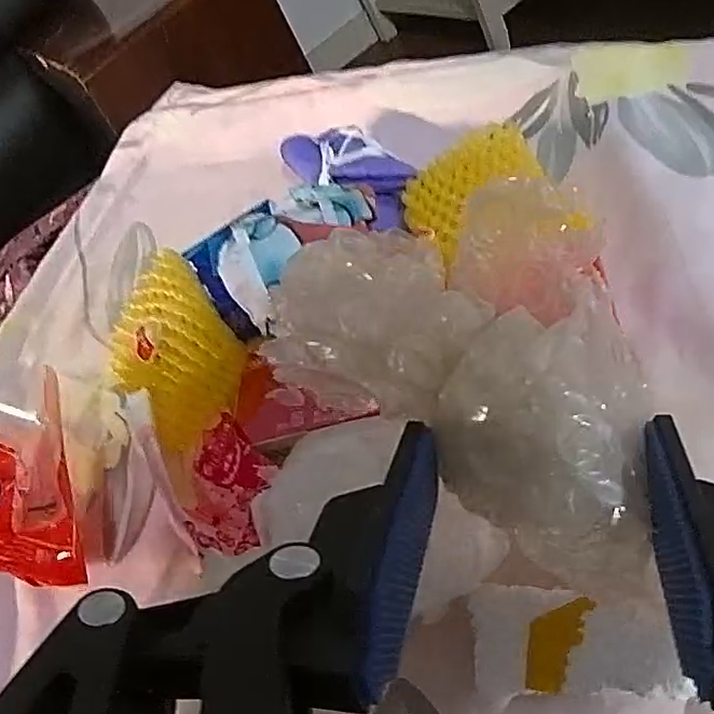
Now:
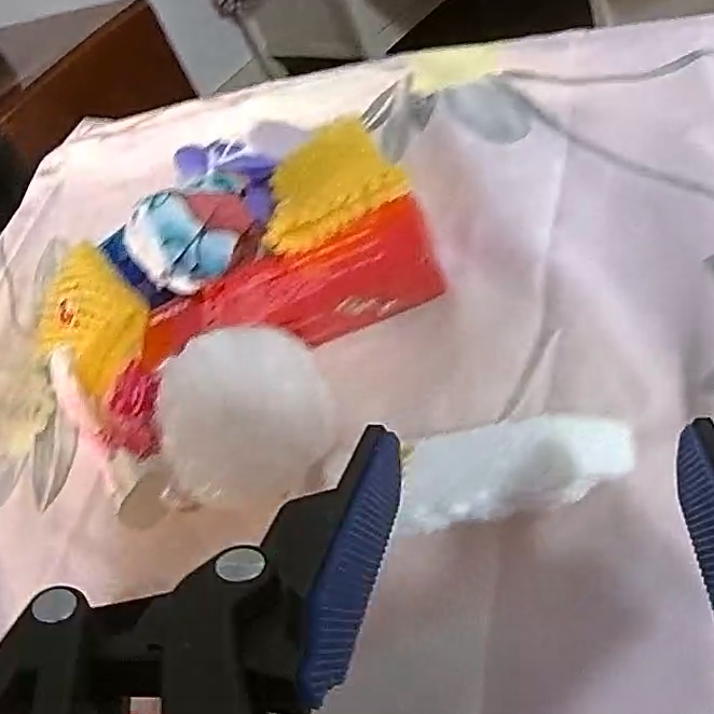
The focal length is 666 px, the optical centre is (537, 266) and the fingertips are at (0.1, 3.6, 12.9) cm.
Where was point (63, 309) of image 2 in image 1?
[141, 336]
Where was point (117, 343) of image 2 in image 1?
[206, 391]
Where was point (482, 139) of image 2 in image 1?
[668, 170]
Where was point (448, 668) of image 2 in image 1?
out of view
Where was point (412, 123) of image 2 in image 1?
[578, 136]
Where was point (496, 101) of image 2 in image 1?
[682, 122]
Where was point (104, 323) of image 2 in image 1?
[191, 364]
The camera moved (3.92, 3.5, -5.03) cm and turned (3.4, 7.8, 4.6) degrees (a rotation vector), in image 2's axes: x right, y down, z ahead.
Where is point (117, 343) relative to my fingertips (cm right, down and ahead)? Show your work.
Same point in image 1: (206, 391)
Lens distortion: large, but it has little effect on this depth
With the camera's turn undone = (206, 391) rotated by (-3.4, -7.8, -4.6) degrees = (92, 477)
Parallax in y = 477 - 343 = 134 px
Pixels from centre = 477 - 266 = 211 px
Depth = (focal length * move down - pixels from centre * move ahead) / parallax = (666 * 3.5 - 211 * (-5.03)) / 134 = (2331 - (-1061.33)) / 134 = 3392.33 / 134 = 25.3 cm
Right of the camera ≈ -18.8 cm
Down from the camera ≈ 3.4 cm
From the fingertips = (right, down, depth) - fingertips = (-18.8, 3.4, 25.3) - (0.1, 3.6, 12.9) = (-18.9, -0.2, 12.4) cm
If I closed now, would that point be between the fingertips? no
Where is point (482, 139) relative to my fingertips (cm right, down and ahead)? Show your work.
Same point in image 1: (668, 170)
Lens distortion: small
With the camera's turn undone = (668, 170) rotated by (-3.4, -7.8, -4.6) degrees = (569, 205)
Parallax in x = 569 - 482 = 87 px
Pixels from centre = 569 - 537 = 32 px
Depth = (focal length * move right - pixels from centre * move ahead) / parallax = (666 * 3.92 - 32 * (-5.03)) / 87 = (2610.72 - (-160.96)) / 87 = 2771.68 / 87 = 31.9 cm
Right of the camera = (x - centre x) * depth / focal length = (482 - 537) * 31.9 / 666 = -2.6 cm
Down from the camera = (y - centre y) * depth / focal length = (139 - 266) * 31.9 / 666 = -6.1 cm
From the fingertips = (right, down, depth) - fingertips = (-2.6, -6.1, 31.9) - (0.1, 3.6, 12.9) = (-2.7, -9.7, 19.0) cm
If I closed now, would that point be between the fingertips? no
